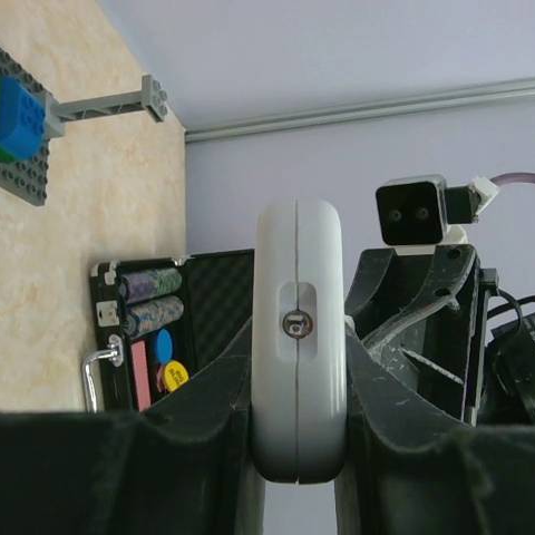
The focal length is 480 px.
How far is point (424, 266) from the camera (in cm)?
28.6
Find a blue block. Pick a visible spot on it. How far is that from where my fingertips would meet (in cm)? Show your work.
Where the fingertips would meet: pixel (298, 330), depth ≈ 14.9 cm
Blue block: pixel (20, 122), depth ≈ 40.1 cm
Ahead = object depth − fingertip depth = 40.1 − 14.9 = 25.2 cm
Right of the fingertips ≈ -23.3 cm
Down from the fingertips ≈ -14.2 cm
Straight-line distance = √(ahead² + right² + down²) = √(25.2² + (-23.3)² + (-14.2)²) = 37.1 cm
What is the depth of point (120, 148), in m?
0.689
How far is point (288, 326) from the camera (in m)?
0.085
